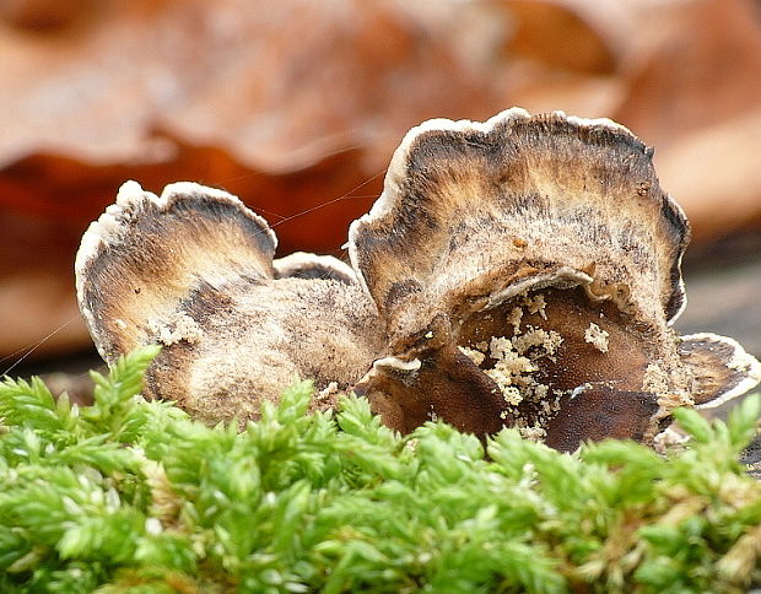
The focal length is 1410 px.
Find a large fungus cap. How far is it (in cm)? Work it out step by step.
Location: (530, 282)
Edges: (387, 176), (711, 400)
Span in pixels = sqrt((711 - 387)^2 + (400 - 176)^2) = 394 px
Physical span: about 3.9 cm
Depth = focal length * physical span / span in pixels = 1410 * 3.9 / 394 = 14.0 cm
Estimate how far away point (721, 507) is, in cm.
10.5
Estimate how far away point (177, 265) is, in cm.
15.0
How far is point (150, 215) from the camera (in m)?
0.150
